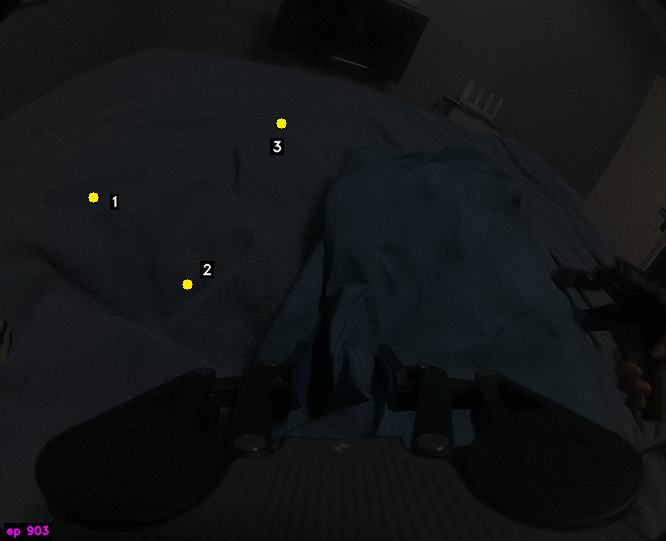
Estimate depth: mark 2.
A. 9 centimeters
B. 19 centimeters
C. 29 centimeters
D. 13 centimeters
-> B
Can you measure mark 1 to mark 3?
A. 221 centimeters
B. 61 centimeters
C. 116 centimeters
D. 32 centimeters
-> D
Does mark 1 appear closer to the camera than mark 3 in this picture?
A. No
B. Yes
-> B
